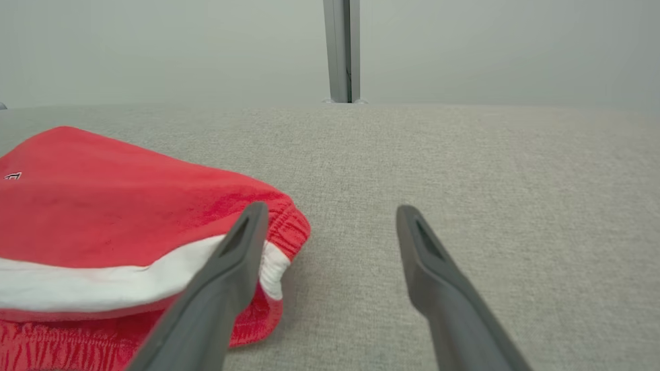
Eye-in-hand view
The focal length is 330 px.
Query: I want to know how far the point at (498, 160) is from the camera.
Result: approx. 10.6 in
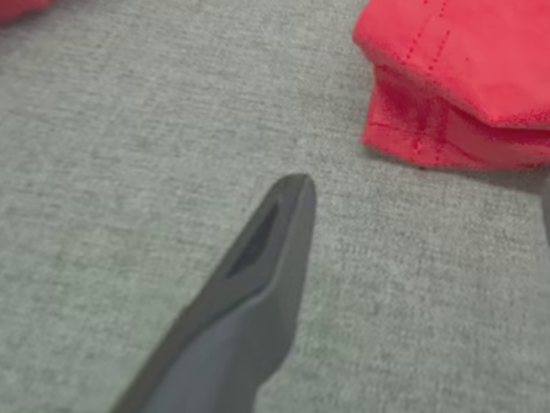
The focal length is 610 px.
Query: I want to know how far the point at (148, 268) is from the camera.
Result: approx. 5.4 in
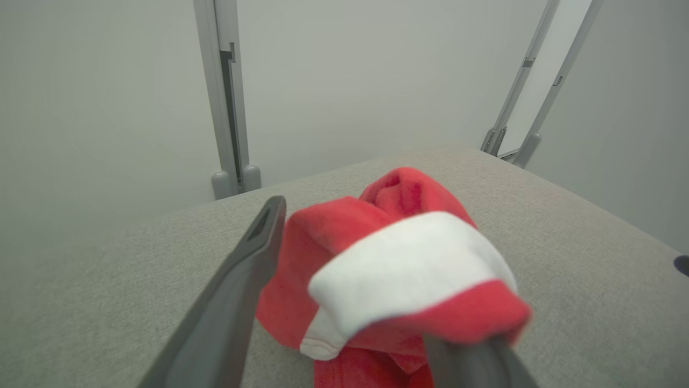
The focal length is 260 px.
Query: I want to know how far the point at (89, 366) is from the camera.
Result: approx. 6.1 in
